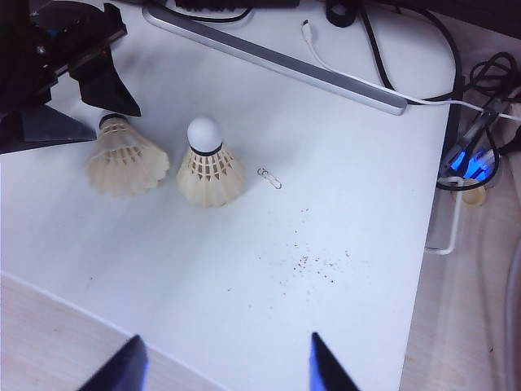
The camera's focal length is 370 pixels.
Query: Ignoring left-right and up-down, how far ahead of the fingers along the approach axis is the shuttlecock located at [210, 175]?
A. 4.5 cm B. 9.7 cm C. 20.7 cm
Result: C.
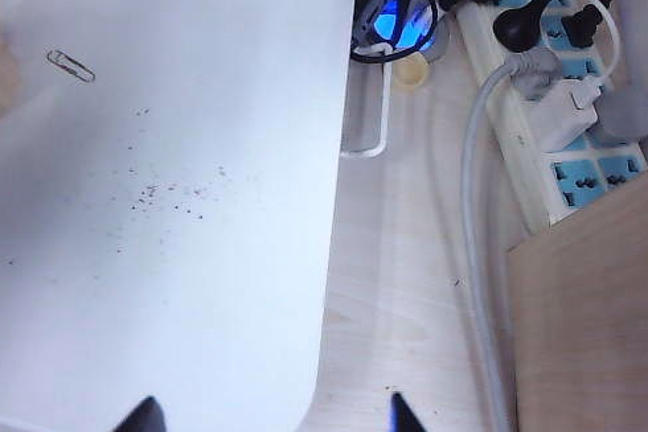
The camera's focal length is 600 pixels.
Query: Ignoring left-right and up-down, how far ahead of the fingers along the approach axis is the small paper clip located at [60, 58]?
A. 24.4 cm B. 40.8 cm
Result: A.
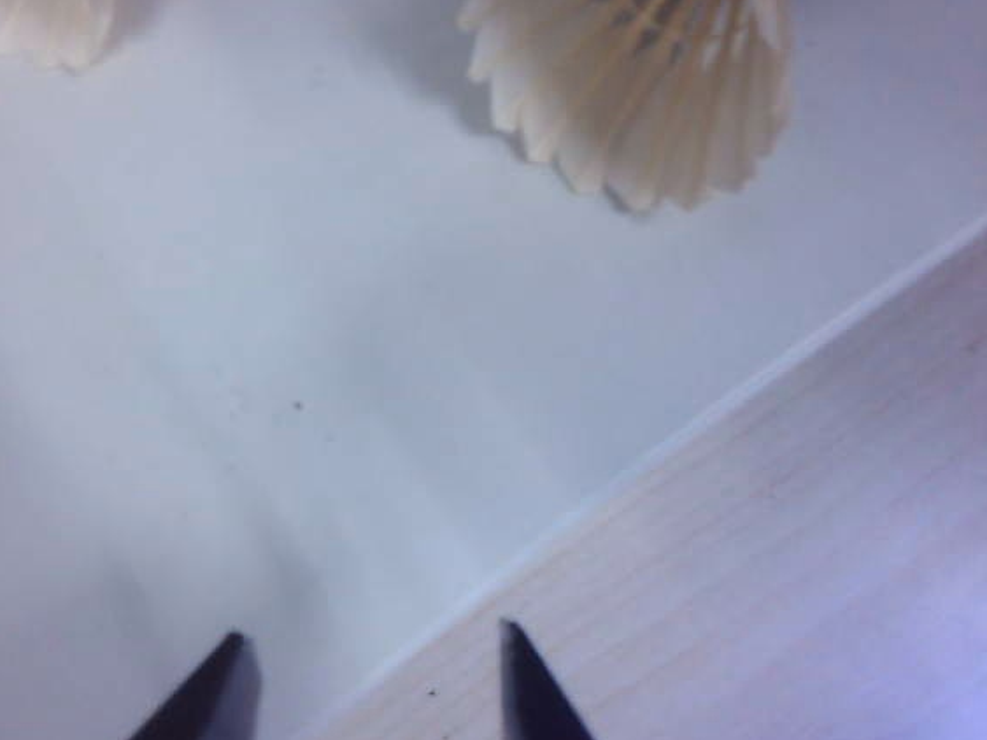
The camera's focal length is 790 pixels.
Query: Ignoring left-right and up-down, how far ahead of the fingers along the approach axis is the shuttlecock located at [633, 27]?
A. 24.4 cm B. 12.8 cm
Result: B.
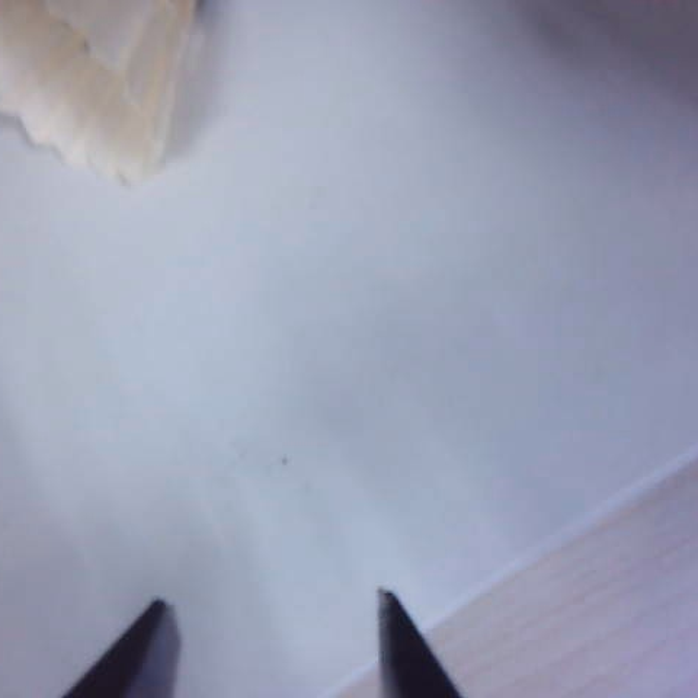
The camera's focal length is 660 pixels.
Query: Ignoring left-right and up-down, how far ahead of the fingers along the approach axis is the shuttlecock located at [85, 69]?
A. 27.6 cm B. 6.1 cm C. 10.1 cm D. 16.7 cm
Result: D.
